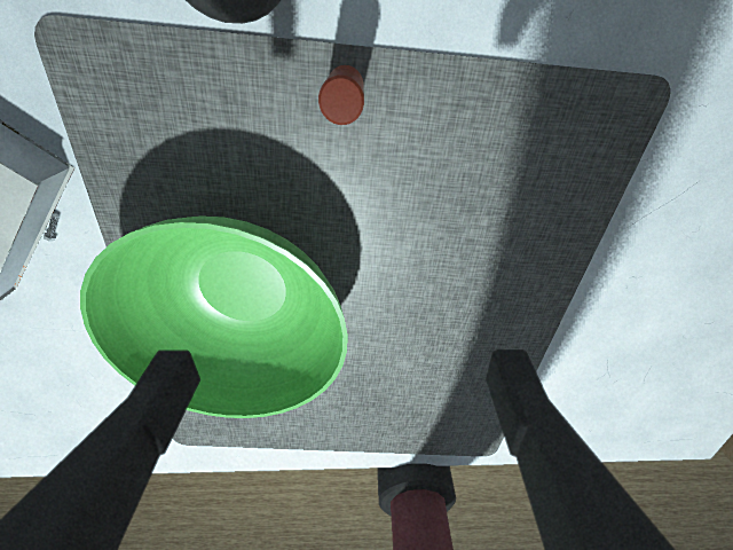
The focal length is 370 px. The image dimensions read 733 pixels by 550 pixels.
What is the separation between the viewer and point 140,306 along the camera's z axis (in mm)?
256

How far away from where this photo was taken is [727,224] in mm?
258

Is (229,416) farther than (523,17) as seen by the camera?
Yes

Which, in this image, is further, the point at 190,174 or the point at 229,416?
the point at 229,416

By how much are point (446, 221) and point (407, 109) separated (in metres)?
0.077

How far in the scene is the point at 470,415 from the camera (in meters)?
0.370

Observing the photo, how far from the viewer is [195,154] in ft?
0.739

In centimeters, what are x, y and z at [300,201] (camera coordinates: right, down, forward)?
(-4.3, -4.8, 24.3)

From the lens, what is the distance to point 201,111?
21.2cm

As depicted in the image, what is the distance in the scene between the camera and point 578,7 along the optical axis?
189mm

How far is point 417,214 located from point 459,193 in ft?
0.100

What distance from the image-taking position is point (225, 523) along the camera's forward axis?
7.265 feet

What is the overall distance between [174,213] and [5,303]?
172 mm

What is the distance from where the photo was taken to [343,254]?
26.6cm

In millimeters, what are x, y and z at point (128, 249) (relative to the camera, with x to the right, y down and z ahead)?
(-138, -15, 216)

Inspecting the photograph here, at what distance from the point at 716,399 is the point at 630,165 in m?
0.292

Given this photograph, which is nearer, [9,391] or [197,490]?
[9,391]

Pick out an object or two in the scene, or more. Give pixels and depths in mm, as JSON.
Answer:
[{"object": "bowl", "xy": [218, 313], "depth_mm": 289}, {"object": "bolt", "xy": [52, 228], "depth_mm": 249}, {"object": "cylinder", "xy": [343, 95], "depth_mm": 160}]
